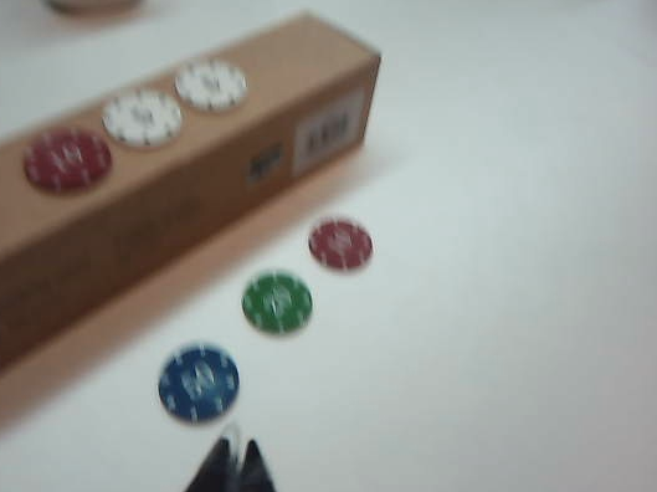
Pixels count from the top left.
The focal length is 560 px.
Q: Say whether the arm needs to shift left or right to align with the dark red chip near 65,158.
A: Left.
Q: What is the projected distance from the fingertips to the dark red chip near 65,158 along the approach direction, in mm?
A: 185mm.
